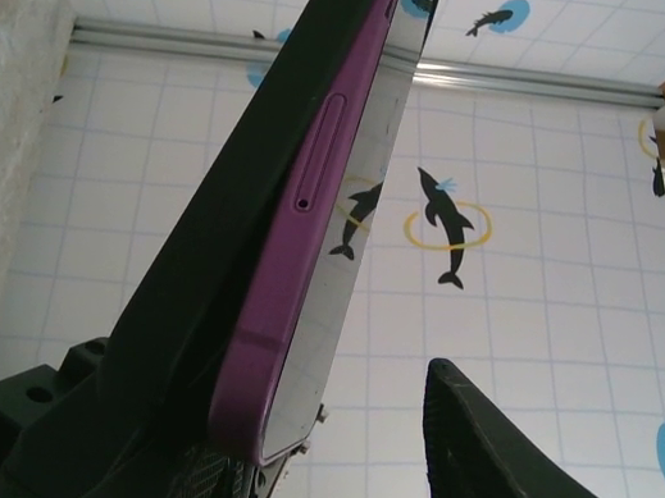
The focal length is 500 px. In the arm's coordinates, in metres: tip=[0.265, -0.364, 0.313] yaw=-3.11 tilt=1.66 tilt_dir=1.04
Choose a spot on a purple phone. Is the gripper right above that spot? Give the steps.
Purple phone: at (292, 278)
Where the gripper would land: (119, 382)
Gap right in the image: about 0.030 m
Gap up in the image: about -0.009 m (measured parallel to the ground, though from here the point appears above the landing spot)
Image right, in the arm's axes = (cos(yaw), sin(yaw)) = (cos(-3.11), sin(-3.11)) = (-1.000, -0.032)
Image up, in the arm's axes = (-sin(yaw), cos(yaw)) = (0.032, -1.000)
Move = gap right * image right + gap up * image up = 0.030 * (-1.000, -0.032) + (-0.009) * (0.032, -1.000) = (-0.030, 0.008) m
Goal = tip + move = (0.265, -0.364) + (-0.030, 0.008) = (0.235, -0.356) m
Length of the move = sqrt((-0.030)^2 + 0.008^2) = 0.031 m
Lined up (within 0.02 m)? 0.031 >= 0.02, so no
